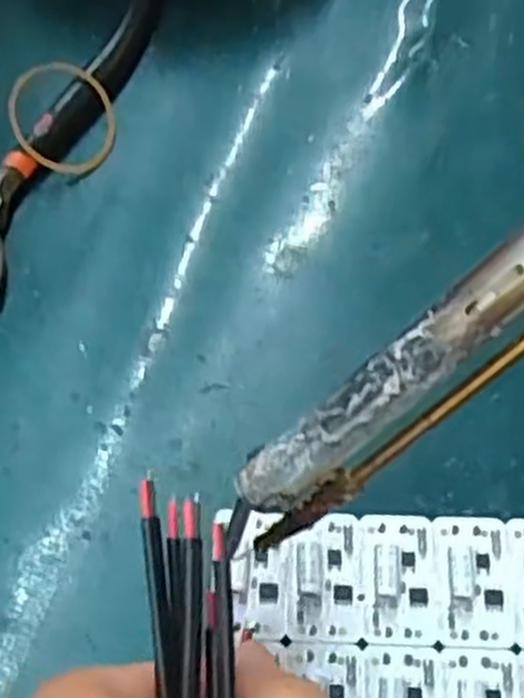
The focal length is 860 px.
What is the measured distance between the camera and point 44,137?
285 millimetres

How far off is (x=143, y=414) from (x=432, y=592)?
95mm

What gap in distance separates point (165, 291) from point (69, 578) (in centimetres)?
9.3

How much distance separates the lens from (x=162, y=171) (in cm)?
29.2

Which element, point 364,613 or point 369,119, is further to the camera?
point 369,119

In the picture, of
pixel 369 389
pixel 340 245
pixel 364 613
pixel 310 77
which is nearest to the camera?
pixel 369 389

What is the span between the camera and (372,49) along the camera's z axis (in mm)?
318

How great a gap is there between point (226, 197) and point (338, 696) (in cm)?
15.7

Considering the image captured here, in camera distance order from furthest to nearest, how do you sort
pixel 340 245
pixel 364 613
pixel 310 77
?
1. pixel 310 77
2. pixel 340 245
3. pixel 364 613

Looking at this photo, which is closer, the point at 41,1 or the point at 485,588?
the point at 485,588

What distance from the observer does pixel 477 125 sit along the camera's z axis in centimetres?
29.8

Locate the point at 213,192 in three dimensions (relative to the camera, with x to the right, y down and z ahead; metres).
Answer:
(-0.016, -0.050, 0.288)

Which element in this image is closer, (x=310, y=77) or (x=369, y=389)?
(x=369, y=389)

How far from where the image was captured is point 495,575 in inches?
8.99

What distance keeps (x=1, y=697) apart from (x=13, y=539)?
42mm

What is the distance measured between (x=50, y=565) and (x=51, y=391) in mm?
53

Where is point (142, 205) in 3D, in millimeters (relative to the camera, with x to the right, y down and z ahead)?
(-39, -45, 285)

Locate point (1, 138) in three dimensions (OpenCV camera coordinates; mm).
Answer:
(-86, -68, 287)

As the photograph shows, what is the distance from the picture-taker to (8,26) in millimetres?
324

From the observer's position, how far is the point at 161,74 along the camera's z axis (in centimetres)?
31.2

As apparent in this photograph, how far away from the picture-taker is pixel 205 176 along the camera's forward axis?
0.960 ft

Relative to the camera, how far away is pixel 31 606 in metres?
0.223

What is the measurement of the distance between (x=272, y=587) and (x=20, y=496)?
0.247ft
